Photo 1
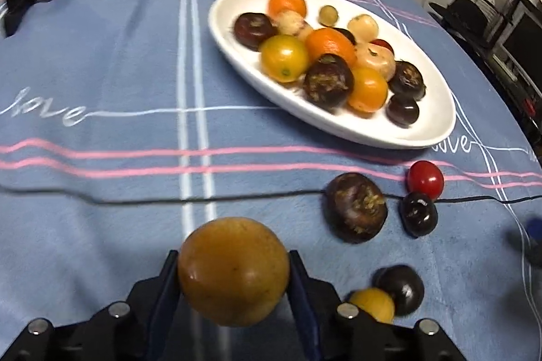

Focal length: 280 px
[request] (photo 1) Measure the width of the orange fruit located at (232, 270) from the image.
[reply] 0.043 m
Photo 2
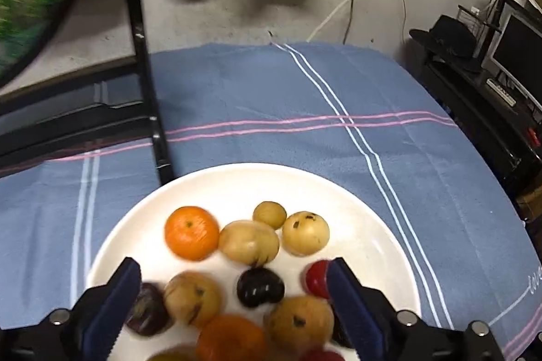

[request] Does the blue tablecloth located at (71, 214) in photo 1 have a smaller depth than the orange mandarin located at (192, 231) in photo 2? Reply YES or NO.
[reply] YES
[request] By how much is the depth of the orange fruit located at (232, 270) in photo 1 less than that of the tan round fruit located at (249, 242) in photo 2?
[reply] 0.101 m
